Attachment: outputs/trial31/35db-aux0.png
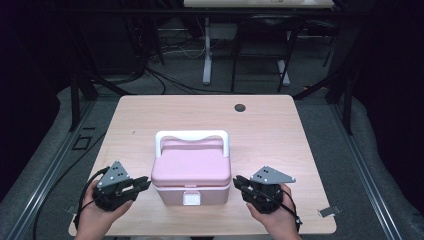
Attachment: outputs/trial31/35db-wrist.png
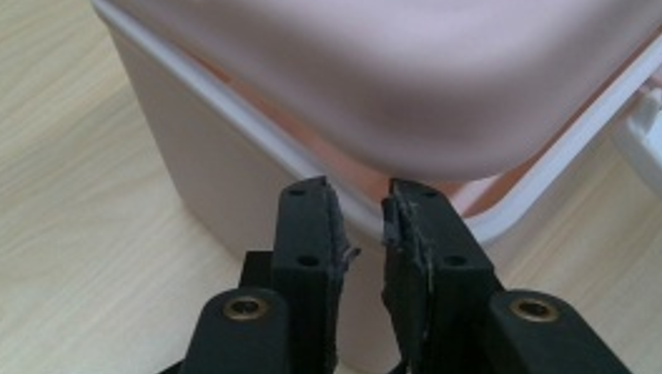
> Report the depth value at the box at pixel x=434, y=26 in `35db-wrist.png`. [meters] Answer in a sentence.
In camera coordinates, the box at pixel x=434, y=26 in `35db-wrist.png` has a depth of 0.109 meters.
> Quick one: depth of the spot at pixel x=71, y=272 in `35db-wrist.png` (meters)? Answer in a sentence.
The depth of the spot at pixel x=71, y=272 in `35db-wrist.png` is 0.251 meters.
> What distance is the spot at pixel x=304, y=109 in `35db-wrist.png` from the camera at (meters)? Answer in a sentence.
From where the picture was taken, the spot at pixel x=304, y=109 in `35db-wrist.png` is about 0.119 meters away.
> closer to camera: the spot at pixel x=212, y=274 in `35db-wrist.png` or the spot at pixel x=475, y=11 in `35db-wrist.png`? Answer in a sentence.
The nearer to the camera, of the spot at pixel x=212, y=274 in `35db-wrist.png` and the spot at pixel x=475, y=11 in `35db-wrist.png`, is the spot at pixel x=475, y=11 in `35db-wrist.png`.
